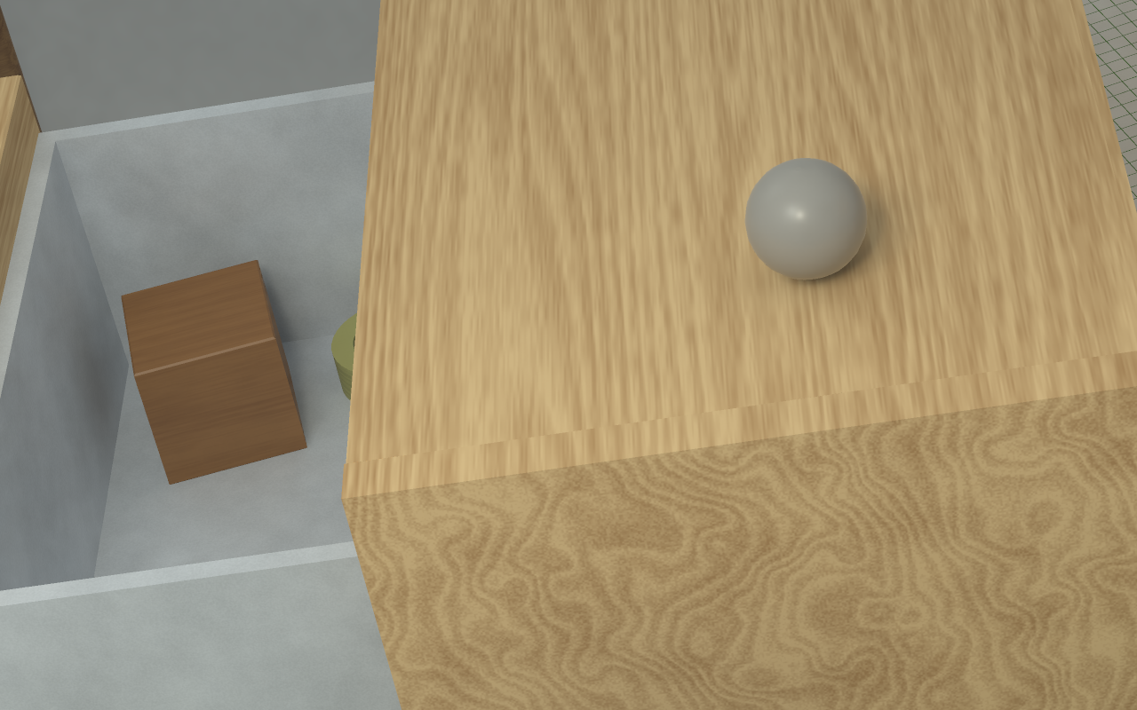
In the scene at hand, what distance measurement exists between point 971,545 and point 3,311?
1.301ft

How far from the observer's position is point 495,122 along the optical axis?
1.17 metres

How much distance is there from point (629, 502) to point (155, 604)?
17.3 centimetres

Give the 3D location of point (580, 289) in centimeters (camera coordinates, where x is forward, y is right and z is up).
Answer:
(107.9, 0.4, 2.2)

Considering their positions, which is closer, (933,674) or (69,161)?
(933,674)

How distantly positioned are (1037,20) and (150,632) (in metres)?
0.38

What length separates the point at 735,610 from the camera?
1.04 meters

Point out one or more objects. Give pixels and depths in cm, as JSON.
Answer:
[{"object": "cube", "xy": [212, 372], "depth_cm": 127.5}]

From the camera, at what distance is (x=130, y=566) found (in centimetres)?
126.6

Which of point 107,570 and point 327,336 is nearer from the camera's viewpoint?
point 107,570

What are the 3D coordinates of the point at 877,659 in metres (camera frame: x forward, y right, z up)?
(1.056, 0.101, -0.100)

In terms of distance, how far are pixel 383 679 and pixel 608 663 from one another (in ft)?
0.29

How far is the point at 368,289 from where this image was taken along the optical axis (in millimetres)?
1101

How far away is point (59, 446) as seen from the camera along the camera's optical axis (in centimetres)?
124.3

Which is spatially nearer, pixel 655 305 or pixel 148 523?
pixel 655 305

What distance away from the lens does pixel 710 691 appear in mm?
1064

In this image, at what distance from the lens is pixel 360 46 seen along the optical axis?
116.68 inches

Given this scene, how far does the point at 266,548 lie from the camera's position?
1.26 m
